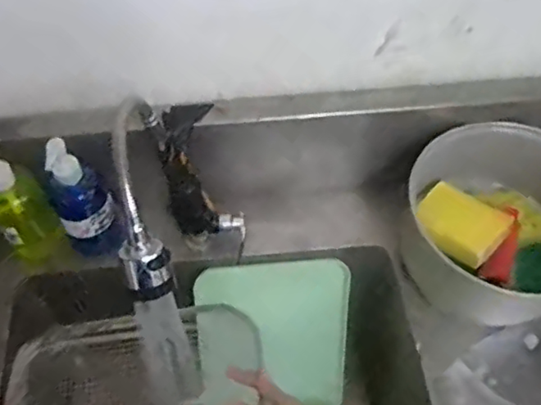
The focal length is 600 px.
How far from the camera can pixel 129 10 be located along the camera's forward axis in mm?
826

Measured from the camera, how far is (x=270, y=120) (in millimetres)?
742

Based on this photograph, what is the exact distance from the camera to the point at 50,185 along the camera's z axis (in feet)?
2.331

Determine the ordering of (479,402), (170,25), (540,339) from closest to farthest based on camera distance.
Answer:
(479,402), (540,339), (170,25)

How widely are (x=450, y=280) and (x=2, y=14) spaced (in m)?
0.648

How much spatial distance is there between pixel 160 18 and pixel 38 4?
0.564 feet

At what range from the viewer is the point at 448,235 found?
77.8 cm

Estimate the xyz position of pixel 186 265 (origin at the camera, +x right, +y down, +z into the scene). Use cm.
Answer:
(-11.6, 8.7, 81.7)

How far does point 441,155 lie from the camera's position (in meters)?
0.770

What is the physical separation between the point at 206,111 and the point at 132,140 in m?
0.106

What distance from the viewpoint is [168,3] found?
0.846 metres

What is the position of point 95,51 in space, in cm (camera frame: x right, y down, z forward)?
(-25.2, -21.8, 84.9)

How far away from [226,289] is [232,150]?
0.204 meters

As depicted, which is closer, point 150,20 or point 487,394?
point 487,394

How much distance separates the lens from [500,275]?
778 mm

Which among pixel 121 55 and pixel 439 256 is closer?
pixel 439 256

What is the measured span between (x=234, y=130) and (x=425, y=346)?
0.360m

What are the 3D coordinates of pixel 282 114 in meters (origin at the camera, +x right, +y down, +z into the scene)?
(0.014, -0.109, 0.741)

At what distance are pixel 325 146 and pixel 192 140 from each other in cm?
18.3

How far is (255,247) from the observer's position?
0.892m

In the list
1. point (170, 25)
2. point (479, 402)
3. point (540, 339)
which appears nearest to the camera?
point (479, 402)

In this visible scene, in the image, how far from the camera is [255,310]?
862mm
